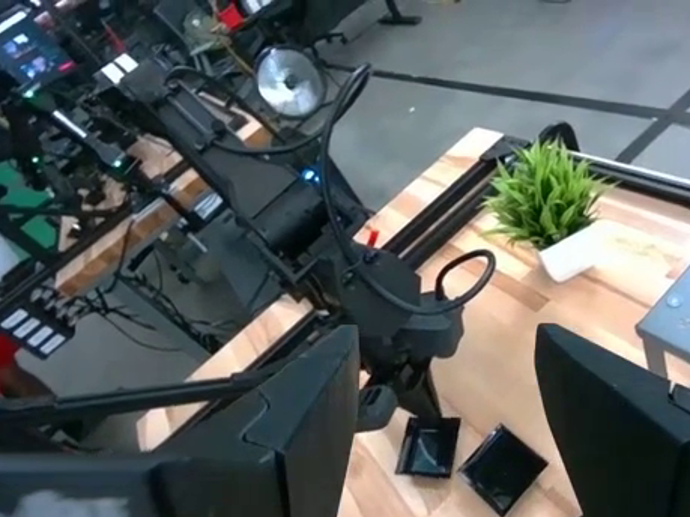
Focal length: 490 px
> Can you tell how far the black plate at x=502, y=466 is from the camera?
I'd say 45.4cm.
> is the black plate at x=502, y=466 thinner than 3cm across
No
